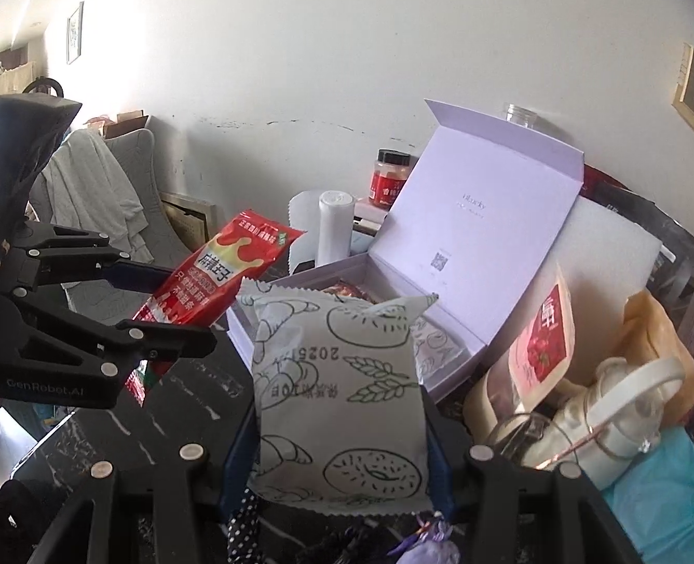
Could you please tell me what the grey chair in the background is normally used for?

Sitting on

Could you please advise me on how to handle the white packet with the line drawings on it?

Grip it gently by its sides so that the contents aren't crushed.

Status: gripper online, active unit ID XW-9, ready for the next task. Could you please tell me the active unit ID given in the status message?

XW-9

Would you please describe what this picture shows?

Black robotic grippers hold a red packet and a white printed packet above a dark table, with an open lavender box and other items by a white wall.

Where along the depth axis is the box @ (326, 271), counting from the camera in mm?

About 436 millimetres.

